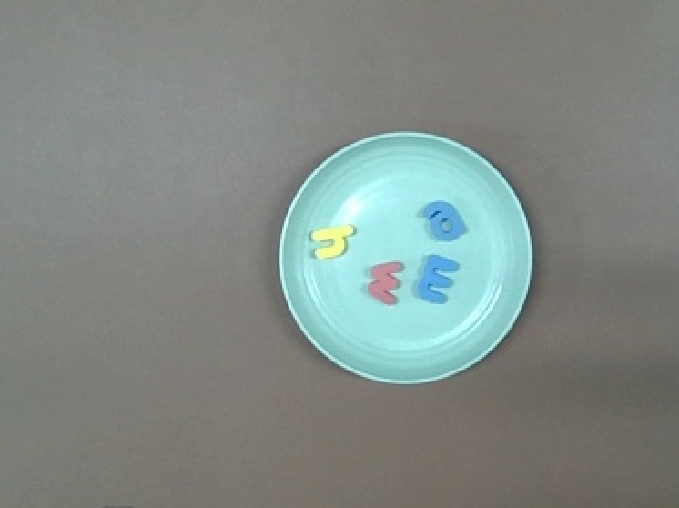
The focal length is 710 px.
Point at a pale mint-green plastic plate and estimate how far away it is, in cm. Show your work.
Location: (377, 184)
Opposite edges: (317, 168), (494, 346)
Apparent size = sqrt((494 - 317)^2 + (346 - 168)^2) = 251 px
Physical size ≈ 20.1 cm
Depth = focal length * physical size / apparent size = 710 * 20.1 / 251 = 56.9 cm
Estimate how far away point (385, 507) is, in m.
0.613
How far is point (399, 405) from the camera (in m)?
0.602
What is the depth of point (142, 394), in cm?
60.5
